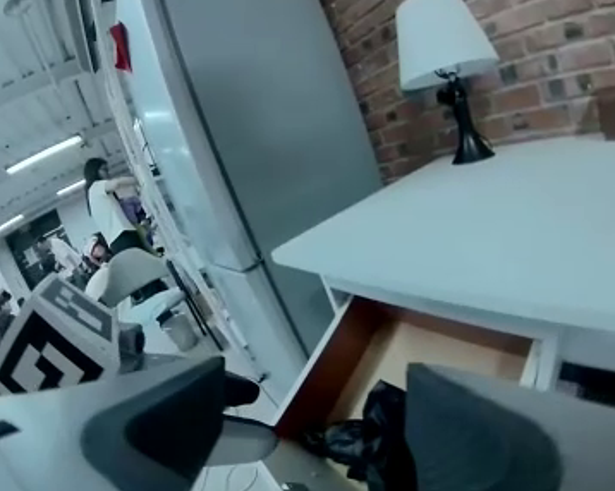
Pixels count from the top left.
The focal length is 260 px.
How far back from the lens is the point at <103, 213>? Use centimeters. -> Roughly 161.9 cm
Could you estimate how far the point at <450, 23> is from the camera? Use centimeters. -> Roughly 33.9 cm
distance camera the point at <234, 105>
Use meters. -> Roughly 0.505 m
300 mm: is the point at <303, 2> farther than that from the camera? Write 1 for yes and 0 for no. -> 1
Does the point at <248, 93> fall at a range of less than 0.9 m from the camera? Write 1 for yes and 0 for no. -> 1
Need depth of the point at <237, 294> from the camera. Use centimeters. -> Roughly 68.8 cm
